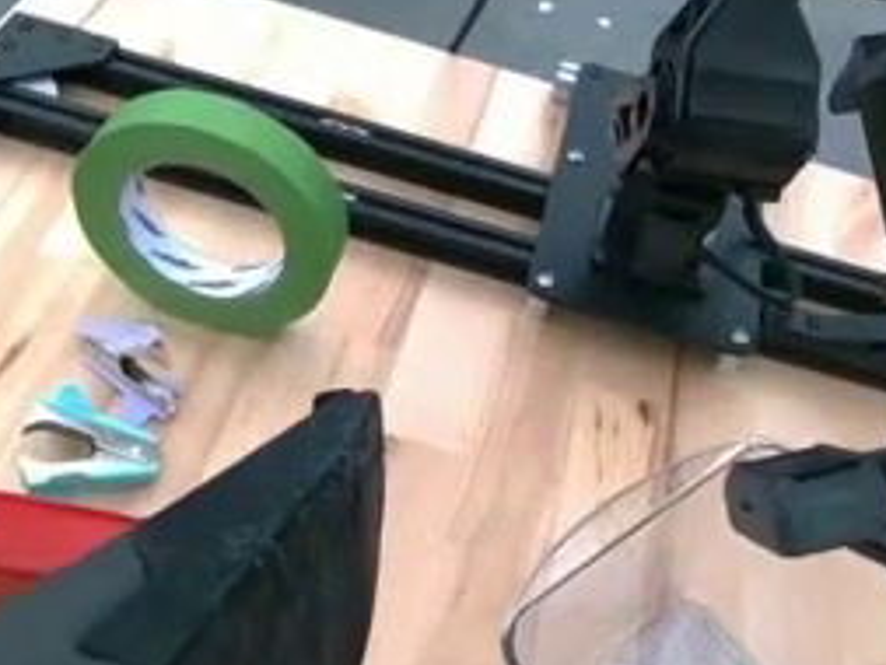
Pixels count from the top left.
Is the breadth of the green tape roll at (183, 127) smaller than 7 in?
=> yes
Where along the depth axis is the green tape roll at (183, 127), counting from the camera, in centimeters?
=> Maybe 47.0 cm.
